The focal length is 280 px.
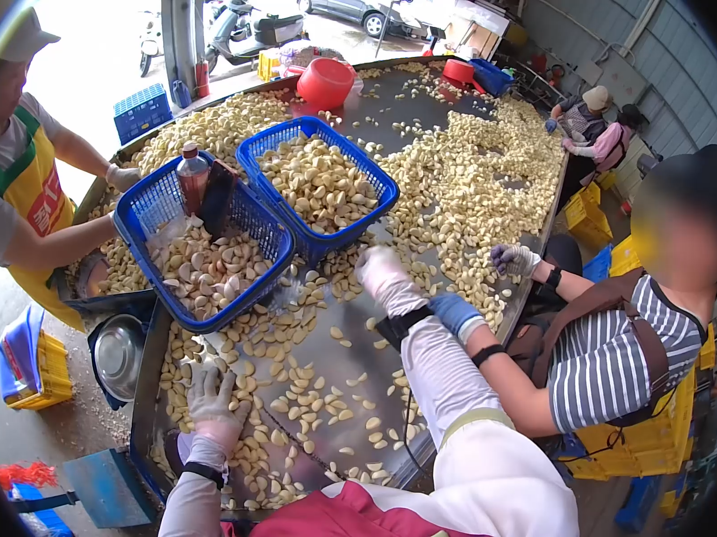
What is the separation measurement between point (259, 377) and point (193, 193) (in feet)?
1.257

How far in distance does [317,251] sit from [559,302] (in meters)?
0.652

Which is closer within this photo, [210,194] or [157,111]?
[210,194]

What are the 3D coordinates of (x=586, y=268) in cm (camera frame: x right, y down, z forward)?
(146.8, 0.7, 131.7)

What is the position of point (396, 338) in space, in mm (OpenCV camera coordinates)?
(61, 113, 433)

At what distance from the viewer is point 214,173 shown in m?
0.447

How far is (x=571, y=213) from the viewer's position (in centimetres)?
219.1

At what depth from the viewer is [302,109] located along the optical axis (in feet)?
3.134

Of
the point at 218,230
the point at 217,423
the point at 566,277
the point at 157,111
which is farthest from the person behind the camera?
the point at 157,111

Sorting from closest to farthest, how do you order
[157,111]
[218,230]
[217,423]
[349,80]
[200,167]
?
[217,423], [200,167], [218,230], [349,80], [157,111]

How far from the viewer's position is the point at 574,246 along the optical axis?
693 mm

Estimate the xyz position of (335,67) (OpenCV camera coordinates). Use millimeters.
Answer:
(-84, -761, 829)

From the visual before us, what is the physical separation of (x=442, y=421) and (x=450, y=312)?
233mm

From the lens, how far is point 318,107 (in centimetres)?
93.3

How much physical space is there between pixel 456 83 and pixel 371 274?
5.471 feet

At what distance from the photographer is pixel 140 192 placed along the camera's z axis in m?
0.397

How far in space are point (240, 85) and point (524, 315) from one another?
3.183m

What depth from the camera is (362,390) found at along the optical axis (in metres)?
0.657

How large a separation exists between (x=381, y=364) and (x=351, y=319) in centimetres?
13.6

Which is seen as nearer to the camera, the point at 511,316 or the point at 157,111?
the point at 511,316

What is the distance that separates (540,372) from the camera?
1.372 ft

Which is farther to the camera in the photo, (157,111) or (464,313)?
(157,111)

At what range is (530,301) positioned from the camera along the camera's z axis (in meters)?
0.630
